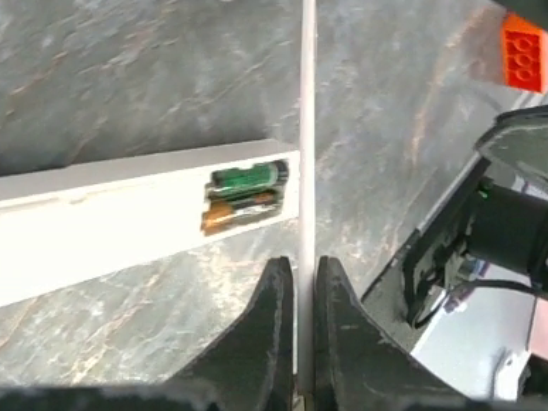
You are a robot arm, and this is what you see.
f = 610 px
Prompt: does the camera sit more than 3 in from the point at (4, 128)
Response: Yep.

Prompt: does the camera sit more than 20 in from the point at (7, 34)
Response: Nope.

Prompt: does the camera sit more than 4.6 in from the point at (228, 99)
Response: Yep.

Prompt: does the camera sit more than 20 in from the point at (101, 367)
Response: Nope.

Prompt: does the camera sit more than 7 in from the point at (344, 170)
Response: Yep.

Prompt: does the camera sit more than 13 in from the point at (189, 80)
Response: Nope.

